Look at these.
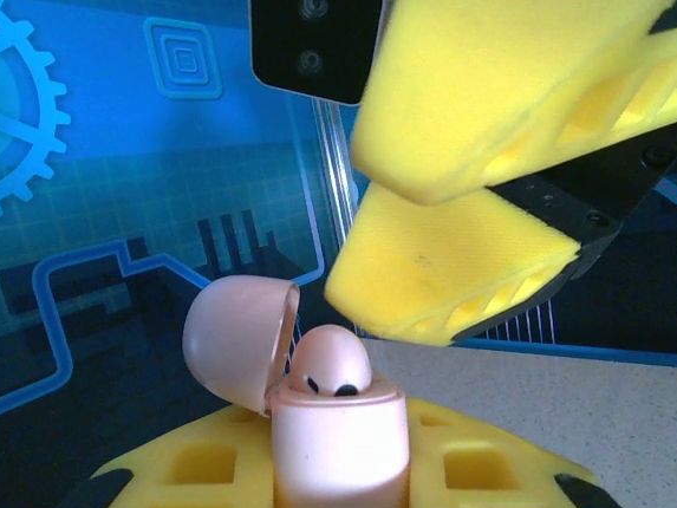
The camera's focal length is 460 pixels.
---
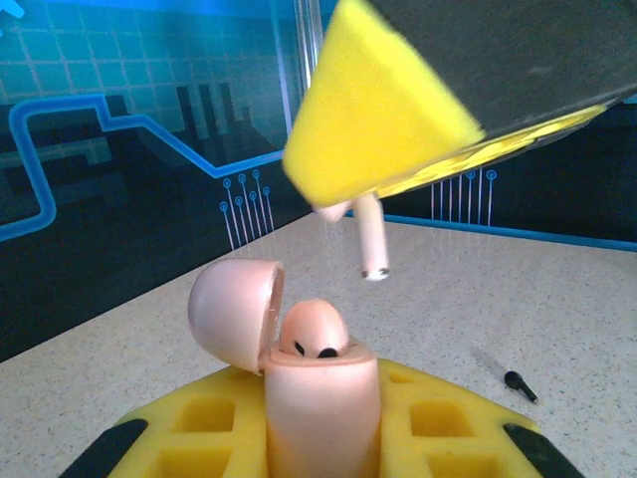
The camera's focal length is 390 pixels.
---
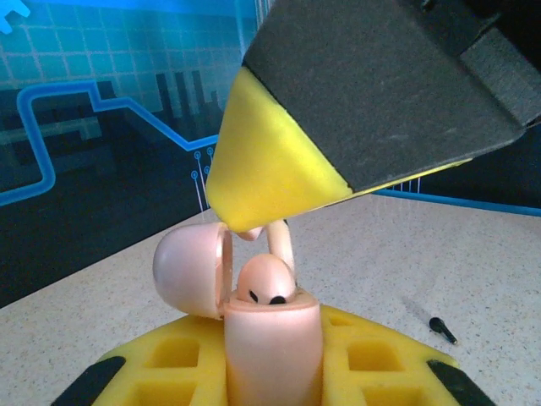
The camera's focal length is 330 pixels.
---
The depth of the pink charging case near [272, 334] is 5.7 cm.
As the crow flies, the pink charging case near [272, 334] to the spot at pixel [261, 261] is 1.5 cm.
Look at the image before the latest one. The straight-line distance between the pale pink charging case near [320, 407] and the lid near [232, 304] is 2.2 cm.
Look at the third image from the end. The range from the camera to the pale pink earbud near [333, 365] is 7.6 cm.
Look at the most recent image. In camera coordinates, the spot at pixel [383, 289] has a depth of 41.7 cm.
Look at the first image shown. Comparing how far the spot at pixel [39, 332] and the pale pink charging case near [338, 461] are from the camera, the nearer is the pale pink charging case near [338, 461].
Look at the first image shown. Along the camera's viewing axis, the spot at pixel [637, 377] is 57.8 cm out.
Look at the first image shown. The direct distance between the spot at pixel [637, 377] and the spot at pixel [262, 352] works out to 65.1 cm.
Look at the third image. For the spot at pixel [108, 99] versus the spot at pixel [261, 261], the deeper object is the spot at pixel [108, 99].
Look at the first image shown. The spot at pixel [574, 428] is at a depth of 50.5 cm.
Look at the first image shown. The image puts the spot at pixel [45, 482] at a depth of 51.7 cm.
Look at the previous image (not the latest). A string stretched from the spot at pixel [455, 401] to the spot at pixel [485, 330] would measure 39.5 cm.
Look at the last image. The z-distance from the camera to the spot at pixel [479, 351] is 31.3 cm.
